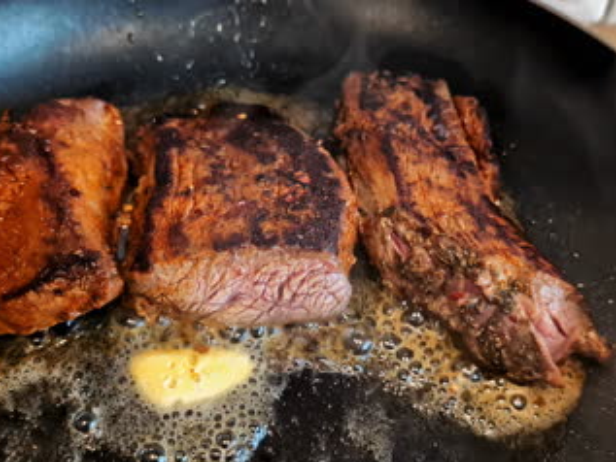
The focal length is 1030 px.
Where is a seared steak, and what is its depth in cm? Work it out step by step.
Position in the image: (457, 226)
Opposite edges: (352, 74), (558, 381)
Size in the image = √((558 - 352)² + (381 - 74)²) = 370 px
Actual size ≈ 11.6 cm
Depth = focal length · actual size / size in the image = 1030 · 11.6 / 370 = 32.3 cm
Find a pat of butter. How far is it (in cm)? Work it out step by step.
Position in the image: (187, 375)
Opposite edges: (135, 379), (251, 369)
Size in the image = √((251 - 135)² + (379 - 369)²) = 116 px
Actual size ≈ 3.6 cm
Depth = focal length · actual size / size in the image = 1030 · 3.6 / 116 = 32.0 cm
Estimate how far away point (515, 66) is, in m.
0.361
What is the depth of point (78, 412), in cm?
30.8
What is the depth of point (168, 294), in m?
0.315
